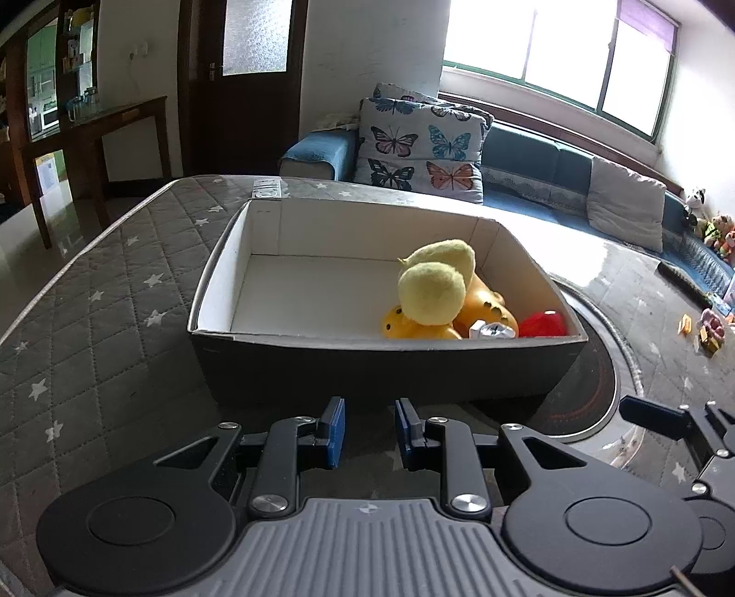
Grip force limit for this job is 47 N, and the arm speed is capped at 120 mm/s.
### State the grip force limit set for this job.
47 N

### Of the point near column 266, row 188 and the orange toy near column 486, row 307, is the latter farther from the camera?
No.

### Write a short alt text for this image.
Robot gripper in front of an open box of colourful items in a living room.

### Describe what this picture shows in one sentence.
A dark two-fingered gripper faces an open box holding a few yellow, orange and red items on a table with a quilted, star-patterned grey cover, with a blue sofa and a window behind it.

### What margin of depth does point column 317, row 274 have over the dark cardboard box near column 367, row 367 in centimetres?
13.6

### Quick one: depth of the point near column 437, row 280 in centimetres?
22.1

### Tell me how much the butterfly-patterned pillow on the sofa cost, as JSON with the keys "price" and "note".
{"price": null, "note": "The price can't be told from the photo."}

